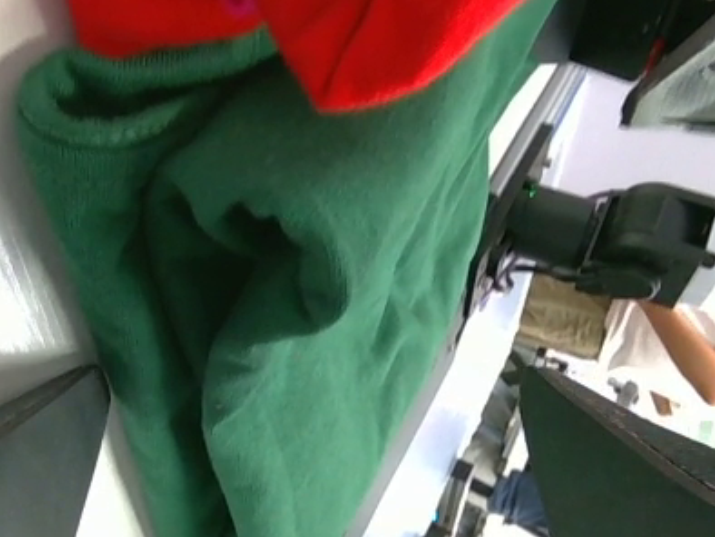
measured depth of point (420, 58) (inches): 3.4
point (605, 120) depth from viewpoint (inches): 33.2
point (176, 369) → point (503, 476) length (inches): 130.7
point-to-point distance point (705, 233)–point (6, 138) (inches): 20.8
camera proximity point (6, 138) vs point (705, 233): point (6, 138)
viewer distance to point (392, 24) (inches): 3.3
